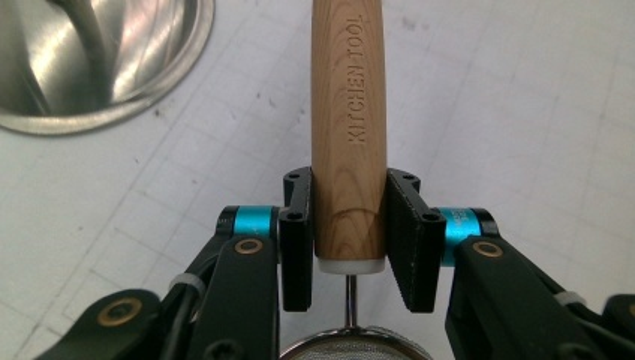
Q1. Can you see whether pixel (256, 278) or pixel (122, 128) is farther from the camera?
A1. Pixel (122, 128).

Q2. Give me the range from the camera to pixel (393, 123).
A2. 16.7 centimeters.

Q3. Pixel (474, 42) nearer to the lens than pixel (219, 206)? Write 1 for yes and 0 for no.
A3. 0

